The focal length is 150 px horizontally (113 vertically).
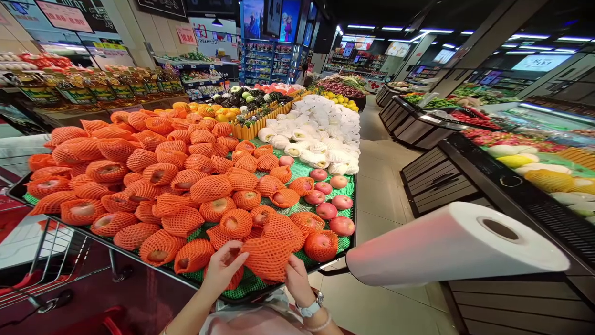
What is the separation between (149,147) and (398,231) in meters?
0.85

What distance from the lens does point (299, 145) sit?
32.57 inches

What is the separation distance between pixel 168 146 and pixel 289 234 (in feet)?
1.94

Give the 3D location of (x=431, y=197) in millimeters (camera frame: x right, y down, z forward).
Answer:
(1729, 528, 2255)

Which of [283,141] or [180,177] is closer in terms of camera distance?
[180,177]

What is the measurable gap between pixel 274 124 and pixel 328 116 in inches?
20.44

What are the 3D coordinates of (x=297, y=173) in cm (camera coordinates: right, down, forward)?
(-0.7, 4.4, 77.9)

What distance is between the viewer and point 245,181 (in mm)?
485

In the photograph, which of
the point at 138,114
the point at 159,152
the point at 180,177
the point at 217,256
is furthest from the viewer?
the point at 138,114

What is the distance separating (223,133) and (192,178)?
41.2 cm

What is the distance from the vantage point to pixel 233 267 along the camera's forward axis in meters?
0.25

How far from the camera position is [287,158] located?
72.2cm

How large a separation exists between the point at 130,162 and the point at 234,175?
36.2cm

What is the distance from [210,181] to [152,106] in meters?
2.07

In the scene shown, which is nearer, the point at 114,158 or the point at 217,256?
the point at 217,256

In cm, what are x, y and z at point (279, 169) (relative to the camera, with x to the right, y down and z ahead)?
(-8.0, 1.4, 62.3)

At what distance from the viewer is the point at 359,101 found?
11.797 feet

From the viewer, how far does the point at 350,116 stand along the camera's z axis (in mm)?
1619

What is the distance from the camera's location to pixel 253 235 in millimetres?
423

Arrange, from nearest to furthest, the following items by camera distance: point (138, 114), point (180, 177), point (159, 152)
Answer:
point (180, 177), point (159, 152), point (138, 114)

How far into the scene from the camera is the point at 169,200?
1.183ft

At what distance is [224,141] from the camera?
712 millimetres

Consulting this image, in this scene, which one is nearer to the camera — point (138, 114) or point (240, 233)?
point (240, 233)
